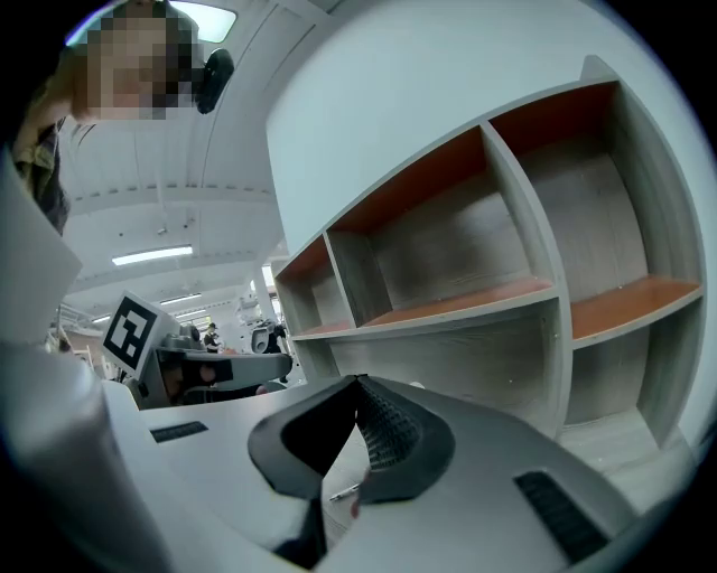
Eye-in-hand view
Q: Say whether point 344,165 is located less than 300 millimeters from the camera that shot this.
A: no
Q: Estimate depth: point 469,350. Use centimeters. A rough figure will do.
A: About 30 centimeters.
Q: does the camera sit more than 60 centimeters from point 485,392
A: no
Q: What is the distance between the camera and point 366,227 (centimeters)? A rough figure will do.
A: Point 366,227 sits about 37 centimeters away.
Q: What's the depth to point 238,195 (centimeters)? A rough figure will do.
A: It's roughly 170 centimeters from the lens.
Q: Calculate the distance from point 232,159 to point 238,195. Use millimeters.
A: roughly 534 millimeters
